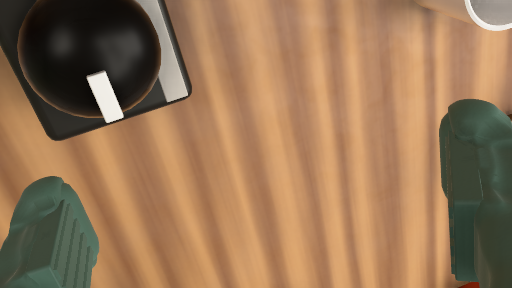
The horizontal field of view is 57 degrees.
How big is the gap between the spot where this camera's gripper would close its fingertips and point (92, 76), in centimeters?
14.6

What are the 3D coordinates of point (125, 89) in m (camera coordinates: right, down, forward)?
(-0.072, -0.030, 0.260)

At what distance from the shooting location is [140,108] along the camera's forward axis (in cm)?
30.8

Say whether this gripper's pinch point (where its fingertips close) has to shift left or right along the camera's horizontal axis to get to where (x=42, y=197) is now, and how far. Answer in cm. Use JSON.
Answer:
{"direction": "left", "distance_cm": 5.7}

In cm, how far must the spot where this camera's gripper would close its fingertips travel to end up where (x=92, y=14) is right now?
15.5

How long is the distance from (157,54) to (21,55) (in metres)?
0.071

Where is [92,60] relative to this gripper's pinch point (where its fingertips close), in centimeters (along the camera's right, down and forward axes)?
(-8.5, -5.4, 10.9)

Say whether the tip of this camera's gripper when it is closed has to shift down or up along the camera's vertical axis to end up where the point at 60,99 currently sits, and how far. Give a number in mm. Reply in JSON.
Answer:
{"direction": "up", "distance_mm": 35}

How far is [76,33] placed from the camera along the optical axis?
23.9cm

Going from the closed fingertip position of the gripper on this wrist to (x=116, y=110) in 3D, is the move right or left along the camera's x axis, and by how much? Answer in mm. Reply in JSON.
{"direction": "left", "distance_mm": 76}

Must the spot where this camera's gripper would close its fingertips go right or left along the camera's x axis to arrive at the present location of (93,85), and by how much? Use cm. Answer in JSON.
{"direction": "left", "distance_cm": 8.6}

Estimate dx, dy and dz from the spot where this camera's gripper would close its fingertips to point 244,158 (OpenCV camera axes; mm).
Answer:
(-11, 3, 314)

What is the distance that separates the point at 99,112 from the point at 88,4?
6.0 centimetres

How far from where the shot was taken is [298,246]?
52.0 centimetres

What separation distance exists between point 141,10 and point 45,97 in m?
0.072

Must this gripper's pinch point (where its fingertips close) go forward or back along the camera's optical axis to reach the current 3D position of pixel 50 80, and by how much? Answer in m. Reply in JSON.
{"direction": "forward", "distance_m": 0.111}

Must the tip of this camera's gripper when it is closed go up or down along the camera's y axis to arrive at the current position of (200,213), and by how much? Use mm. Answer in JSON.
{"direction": "down", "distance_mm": 58}

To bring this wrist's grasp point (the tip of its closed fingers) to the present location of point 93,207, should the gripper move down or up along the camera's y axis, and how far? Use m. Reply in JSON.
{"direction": "down", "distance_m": 0.047}

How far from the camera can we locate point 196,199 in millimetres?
453

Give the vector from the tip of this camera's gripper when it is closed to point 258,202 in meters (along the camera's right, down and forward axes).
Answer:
(0.002, 0.049, 0.341)
